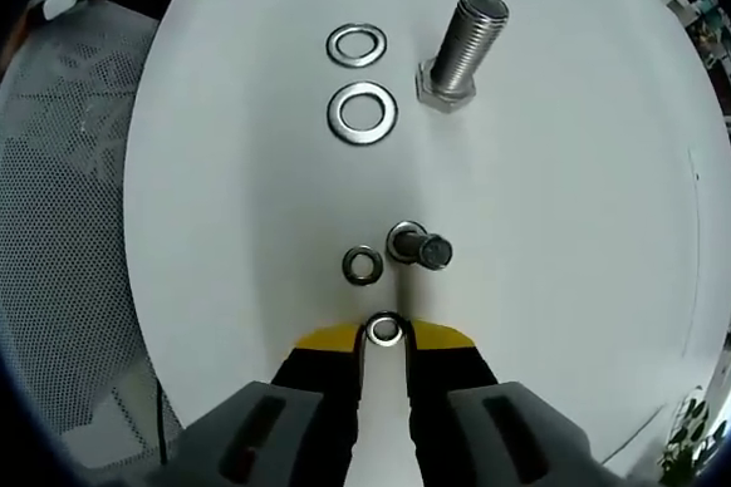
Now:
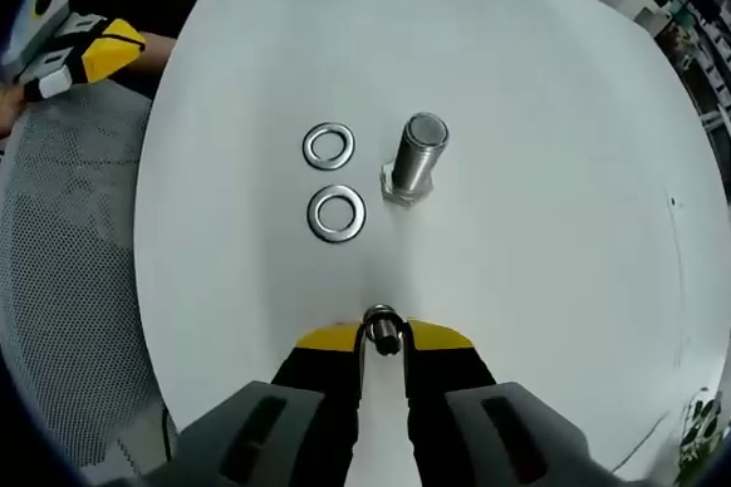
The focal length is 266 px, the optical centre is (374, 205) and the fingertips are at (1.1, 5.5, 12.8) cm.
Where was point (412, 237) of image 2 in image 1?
[447, 145]
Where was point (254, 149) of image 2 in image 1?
[271, 49]
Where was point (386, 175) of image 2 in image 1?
[423, 73]
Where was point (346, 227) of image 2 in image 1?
[372, 127]
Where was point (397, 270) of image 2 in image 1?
[428, 183]
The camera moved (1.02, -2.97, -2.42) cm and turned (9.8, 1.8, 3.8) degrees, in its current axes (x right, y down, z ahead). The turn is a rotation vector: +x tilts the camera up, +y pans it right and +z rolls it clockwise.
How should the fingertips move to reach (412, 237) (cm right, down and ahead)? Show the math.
In image 1: (447, 145)
Lens distortion: small
With the camera's turn undone = (447, 145) rotated by (-9.8, -1.8, -3.8) degrees = (434, 187)
Parallax in y = 187 - 237 = -50 px
Pixels from centre = 187 - 205 = -18 px
Depth = (focal length · move down - pixels from centre · move ahead) / parallax = (266 · (-2.97) - (-18) · (-2.42)) / (-50) = (-790.02 - 43.56) / (-50) = -833.58 / (-50) = 16.7 cm
Right of the camera = (x - centre x) · depth / focal length = (412 - 374) · 16.7 / 266 = 2.4 cm
Down from the camera = (y - centre y) · depth / focal length = (237 - 205) · 16.7 / 266 = 2.0 cm
Offset = (right, down, depth) - fingertips = (2.4, 2.0, 16.7) - (1.1, 5.5, 12.8) = (1.3, -3.5, 3.9) cm
If I closed now, would that point be between the fingertips? no
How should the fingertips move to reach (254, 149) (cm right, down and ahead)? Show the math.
In image 1: (271, 49)
Lens distortion: too large to triangulate
Estimated depth ≈ 17.3 cm
Right of the camera ≈ -8.6 cm
Down from the camera ≈ -4.0 cm
Offset = (right, down, depth) - fingertips = (-8.6, -4.0, 17.3) - (1.1, 5.5, 12.8) = (-9.7, -9.5, 4.5) cm
If I closed now, would that point be between the fingertips? no
